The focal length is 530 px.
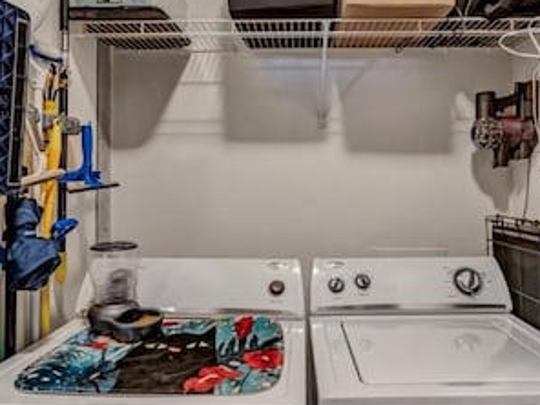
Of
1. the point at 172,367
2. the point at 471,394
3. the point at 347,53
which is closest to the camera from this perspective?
the point at 471,394

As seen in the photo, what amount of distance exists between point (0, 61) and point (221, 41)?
1008mm

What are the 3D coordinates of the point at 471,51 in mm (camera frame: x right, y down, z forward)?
(827, -615, 2129)

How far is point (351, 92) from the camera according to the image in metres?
2.19

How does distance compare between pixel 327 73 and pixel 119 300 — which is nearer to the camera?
pixel 119 300

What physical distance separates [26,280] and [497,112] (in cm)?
175

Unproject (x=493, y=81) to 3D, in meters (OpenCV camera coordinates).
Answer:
(0.93, -0.50, 2.15)

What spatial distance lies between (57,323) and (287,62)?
130 cm

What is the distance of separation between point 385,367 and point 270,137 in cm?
116

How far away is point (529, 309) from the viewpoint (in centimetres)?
173

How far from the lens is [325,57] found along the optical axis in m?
2.02

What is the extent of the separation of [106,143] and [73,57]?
0.39 metres

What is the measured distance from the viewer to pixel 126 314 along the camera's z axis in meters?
1.70

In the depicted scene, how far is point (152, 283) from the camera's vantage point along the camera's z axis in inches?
74.8

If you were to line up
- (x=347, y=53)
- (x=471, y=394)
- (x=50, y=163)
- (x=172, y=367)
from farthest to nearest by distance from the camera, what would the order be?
(x=347, y=53), (x=50, y=163), (x=172, y=367), (x=471, y=394)

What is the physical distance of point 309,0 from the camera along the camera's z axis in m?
1.75

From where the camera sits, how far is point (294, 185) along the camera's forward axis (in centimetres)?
220

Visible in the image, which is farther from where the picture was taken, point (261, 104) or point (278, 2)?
point (261, 104)

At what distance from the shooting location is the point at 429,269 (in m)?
1.86

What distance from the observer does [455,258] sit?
1935 mm

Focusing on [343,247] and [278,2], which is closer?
[278,2]

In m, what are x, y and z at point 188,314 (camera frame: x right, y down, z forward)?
(-0.27, 0.38, 1.84)

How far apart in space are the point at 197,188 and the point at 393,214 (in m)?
0.81
